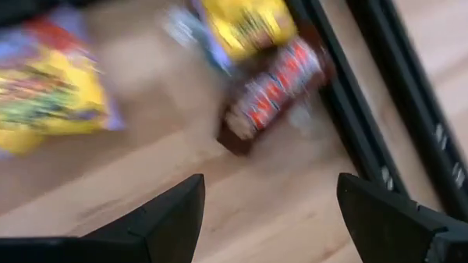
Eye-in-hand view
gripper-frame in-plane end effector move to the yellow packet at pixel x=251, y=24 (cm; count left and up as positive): +1, +7
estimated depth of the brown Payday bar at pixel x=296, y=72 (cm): 16
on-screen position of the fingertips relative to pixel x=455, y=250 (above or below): above
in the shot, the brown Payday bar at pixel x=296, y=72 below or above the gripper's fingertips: above
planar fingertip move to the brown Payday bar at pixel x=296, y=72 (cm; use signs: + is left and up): -2, +4
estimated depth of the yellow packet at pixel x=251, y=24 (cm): 16
